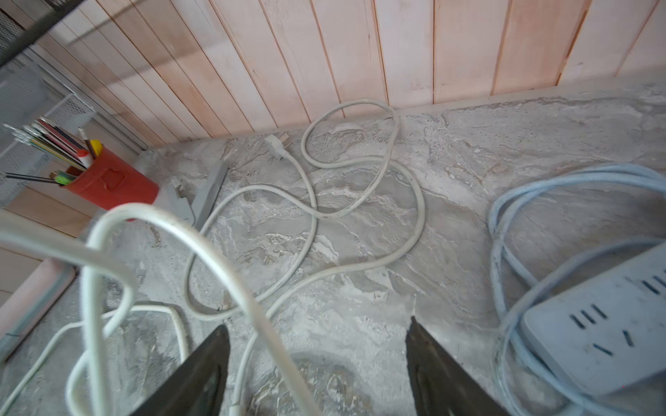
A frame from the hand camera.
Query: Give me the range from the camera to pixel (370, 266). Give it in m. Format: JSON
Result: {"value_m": 0.233}
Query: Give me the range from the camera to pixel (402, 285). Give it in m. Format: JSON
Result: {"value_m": 0.227}
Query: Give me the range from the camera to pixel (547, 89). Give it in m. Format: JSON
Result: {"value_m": 0.285}
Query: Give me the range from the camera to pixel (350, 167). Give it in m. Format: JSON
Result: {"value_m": 0.327}
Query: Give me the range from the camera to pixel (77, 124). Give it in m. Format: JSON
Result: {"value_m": 0.463}
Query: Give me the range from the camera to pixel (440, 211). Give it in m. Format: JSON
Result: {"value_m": 0.252}
